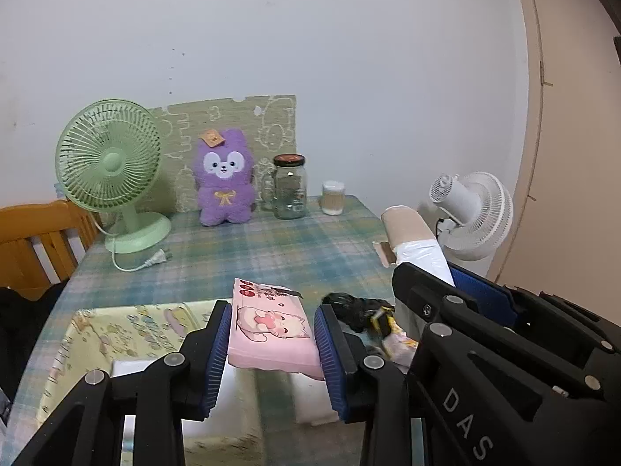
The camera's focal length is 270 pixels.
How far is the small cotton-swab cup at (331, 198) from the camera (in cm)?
65.9
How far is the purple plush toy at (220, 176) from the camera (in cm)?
62.2
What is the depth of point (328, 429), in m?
0.228
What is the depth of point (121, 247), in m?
0.538
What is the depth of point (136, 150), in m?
0.432
